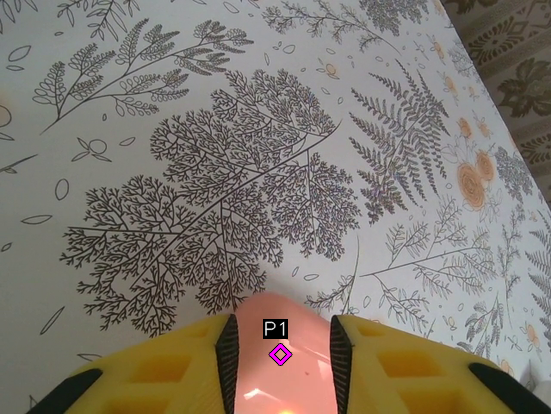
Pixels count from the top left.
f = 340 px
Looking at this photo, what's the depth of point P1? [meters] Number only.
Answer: 0.118
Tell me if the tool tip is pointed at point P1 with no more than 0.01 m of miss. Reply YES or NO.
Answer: NO.
